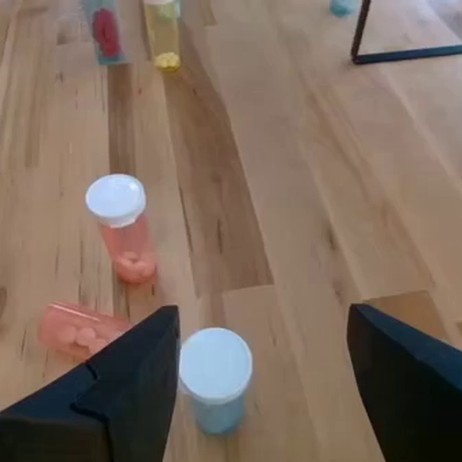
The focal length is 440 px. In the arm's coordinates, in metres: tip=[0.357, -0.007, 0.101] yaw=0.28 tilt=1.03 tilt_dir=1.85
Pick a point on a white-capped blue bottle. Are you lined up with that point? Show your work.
White-capped blue bottle: at (216, 379)
Where the gripper would land if lowered vertically: (254, 443)
Error right in the image: about -0.015 m
Error up in the image: about 0.004 m
Image right, in the arm's axes = (cos(yaw), sin(yaw)) = (cos(0.28), sin(0.28)) = (0.961, 0.276)
Image up, in the arm's axes = (-sin(yaw), cos(yaw)) = (-0.276, 0.961)
Move = error right * image right + error up * image up = -0.015 * (0.961, 0.276) + 0.004 * (-0.276, 0.961) = (-0.016, 0.000) m
Target = tip + move = (0.357, -0.007) + (-0.016, 0.000) = (0.341, -0.007) m
Distance to move = sqrt((-0.016)^2 + 0.000^2) = 0.016 m
Lined up (within 0.02 m)? 0.016 < 0.02, so yes
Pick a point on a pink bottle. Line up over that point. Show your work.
Pink bottle: at (122, 224)
Where the gripper would land if lowered vertically: (254, 443)
Error right in the image: about -0.059 m
Error up in the image: about 0.078 m
Image right, in the arm's axes = (cos(yaw), sin(yaw)) = (cos(0.28), sin(0.28)) = (0.961, 0.276)
Image up, in the arm's axes = (-sin(yaw), cos(yaw)) = (-0.276, 0.961)
Move = error right * image right + error up * image up = -0.059 * (0.961, 0.276) + 0.078 * (-0.276, 0.961) = (-0.078, 0.059) m
Target = tip + move = (0.357, -0.007) + (-0.078, 0.059) = (0.279, 0.052) m
Distance to move = sqrt((-0.078)^2 + 0.059^2) = 0.098 m
Lined up already (within 0.02 m)? 0.098 >= 0.02, so no
